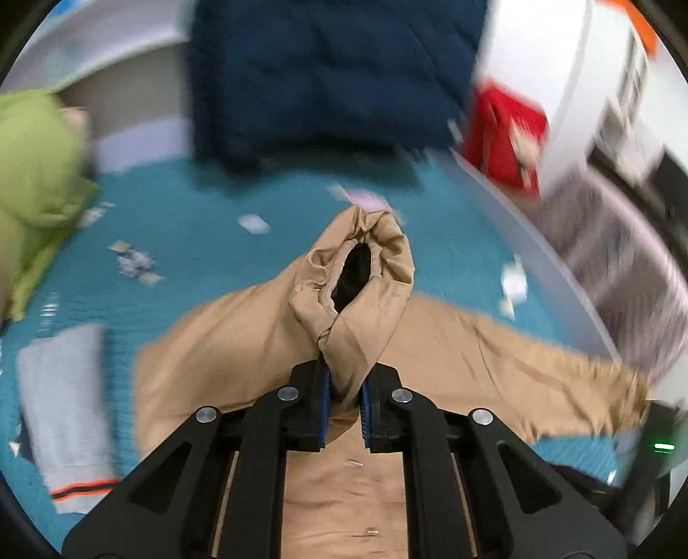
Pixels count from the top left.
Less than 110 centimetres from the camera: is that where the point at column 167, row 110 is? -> yes
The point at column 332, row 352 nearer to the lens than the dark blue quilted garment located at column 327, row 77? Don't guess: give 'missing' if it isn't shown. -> yes
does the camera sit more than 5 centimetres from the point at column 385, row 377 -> yes
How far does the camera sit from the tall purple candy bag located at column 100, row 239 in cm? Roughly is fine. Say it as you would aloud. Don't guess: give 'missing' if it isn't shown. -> missing
